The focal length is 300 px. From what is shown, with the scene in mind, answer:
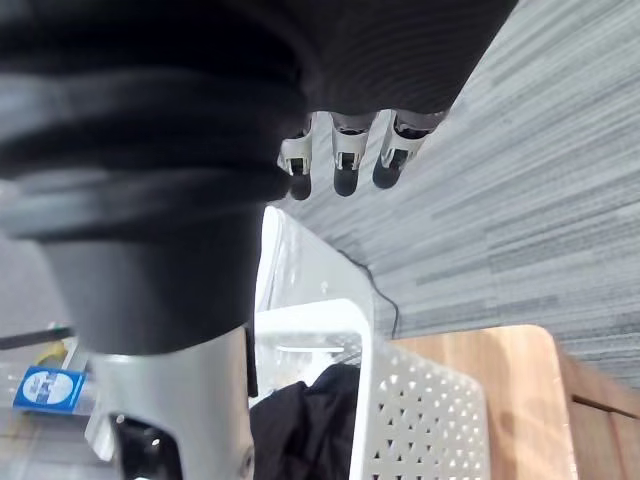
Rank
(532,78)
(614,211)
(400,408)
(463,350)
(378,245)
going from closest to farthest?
1. (400,408)
2. (463,350)
3. (614,211)
4. (532,78)
5. (378,245)

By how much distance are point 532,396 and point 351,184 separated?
0.677 feet

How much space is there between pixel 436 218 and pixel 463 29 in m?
0.91

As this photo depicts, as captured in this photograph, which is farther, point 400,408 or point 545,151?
point 545,151

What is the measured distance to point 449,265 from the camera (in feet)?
2.75

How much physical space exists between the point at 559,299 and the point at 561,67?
0.58m

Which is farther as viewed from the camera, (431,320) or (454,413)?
(431,320)

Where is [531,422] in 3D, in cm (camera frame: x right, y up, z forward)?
(15.9, -12.4, 21.5)

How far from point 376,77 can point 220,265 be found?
0.06 metres

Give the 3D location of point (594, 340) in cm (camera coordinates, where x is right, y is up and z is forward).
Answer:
(54.5, -17.2, 57.1)

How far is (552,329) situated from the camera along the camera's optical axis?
62.6 centimetres

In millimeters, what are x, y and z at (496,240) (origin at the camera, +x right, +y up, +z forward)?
(466, 29, 758)

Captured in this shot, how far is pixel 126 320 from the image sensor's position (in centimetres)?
5.5

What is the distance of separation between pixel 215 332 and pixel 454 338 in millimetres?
277

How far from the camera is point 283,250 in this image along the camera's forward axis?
32.48 inches

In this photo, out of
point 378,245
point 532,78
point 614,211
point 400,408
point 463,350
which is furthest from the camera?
point 378,245

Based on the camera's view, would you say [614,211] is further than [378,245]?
No

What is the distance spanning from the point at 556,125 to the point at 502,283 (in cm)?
40.1

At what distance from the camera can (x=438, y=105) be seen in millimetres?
93

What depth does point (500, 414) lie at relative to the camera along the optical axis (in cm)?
23.2

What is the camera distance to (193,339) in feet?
0.20

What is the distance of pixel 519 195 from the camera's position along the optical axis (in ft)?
2.44

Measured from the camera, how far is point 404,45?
65 mm
